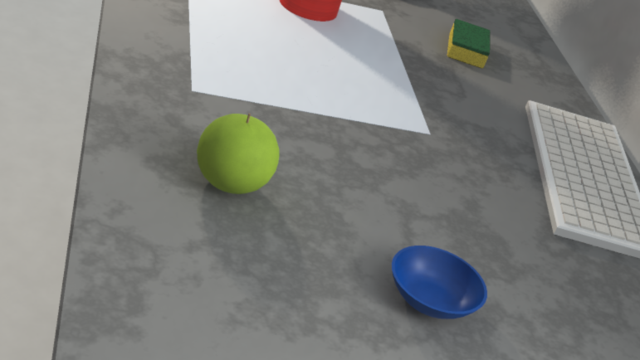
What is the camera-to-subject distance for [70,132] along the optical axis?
2503mm

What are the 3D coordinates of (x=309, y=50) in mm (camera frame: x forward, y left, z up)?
(1315, 14, 174)

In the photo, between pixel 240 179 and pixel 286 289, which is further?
pixel 240 179

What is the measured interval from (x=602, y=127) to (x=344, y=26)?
388mm

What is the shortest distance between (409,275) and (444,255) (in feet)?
0.140

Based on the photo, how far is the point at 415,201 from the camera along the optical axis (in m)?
1.086

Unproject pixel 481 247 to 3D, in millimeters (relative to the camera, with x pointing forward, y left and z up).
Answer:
(1047, -172, -72)

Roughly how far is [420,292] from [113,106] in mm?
392

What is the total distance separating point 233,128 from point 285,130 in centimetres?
17.5

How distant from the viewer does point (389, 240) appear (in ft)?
3.313

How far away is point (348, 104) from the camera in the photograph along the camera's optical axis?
122.1 cm

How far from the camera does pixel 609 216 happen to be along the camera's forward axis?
1146 mm

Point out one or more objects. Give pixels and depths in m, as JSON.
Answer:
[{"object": "sponge", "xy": [469, 43], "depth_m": 1.418}, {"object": "keyboard", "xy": [590, 183], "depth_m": 1.198}, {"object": "bowl", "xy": [437, 282], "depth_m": 0.967}]

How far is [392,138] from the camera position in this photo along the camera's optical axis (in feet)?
3.891

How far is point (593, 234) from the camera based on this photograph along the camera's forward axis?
1.108 metres

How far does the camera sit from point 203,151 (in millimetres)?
965
